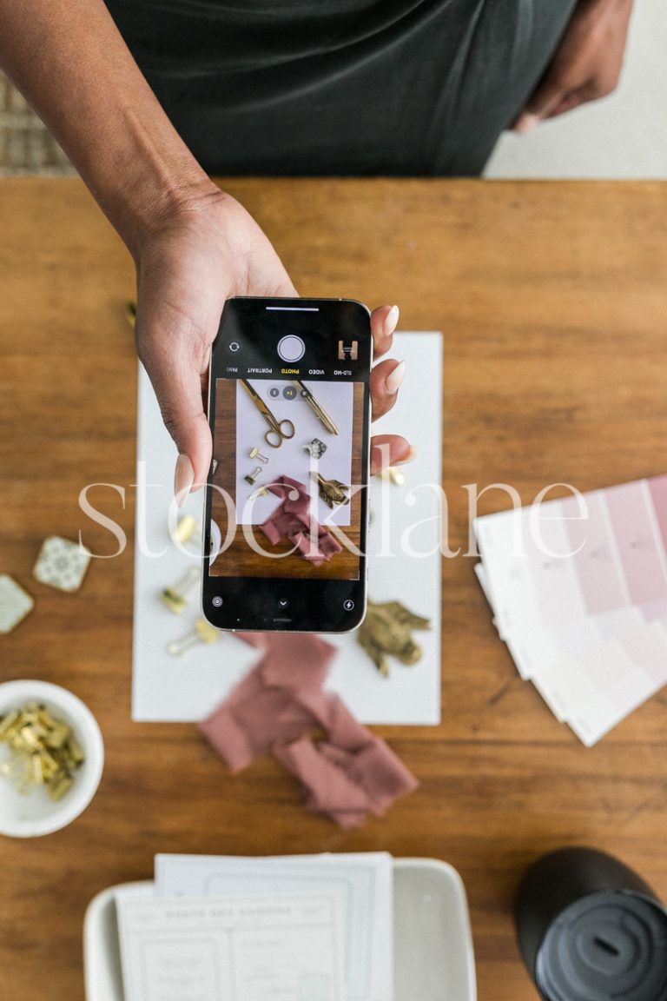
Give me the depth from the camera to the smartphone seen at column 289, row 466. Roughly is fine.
60 centimetres.
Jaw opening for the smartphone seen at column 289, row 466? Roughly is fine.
8 centimetres.
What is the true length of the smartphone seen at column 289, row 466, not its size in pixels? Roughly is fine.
16 centimetres.
